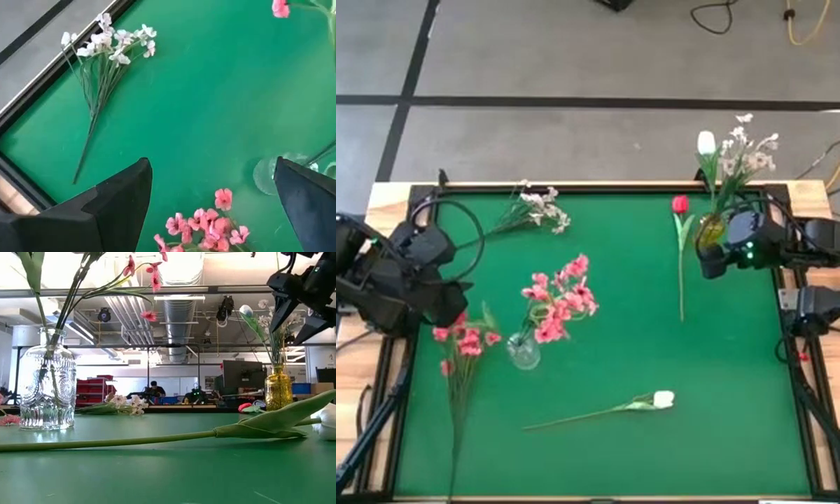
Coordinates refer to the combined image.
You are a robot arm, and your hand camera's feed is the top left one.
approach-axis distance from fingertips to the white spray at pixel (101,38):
13.7 in.
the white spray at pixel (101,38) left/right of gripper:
Left.
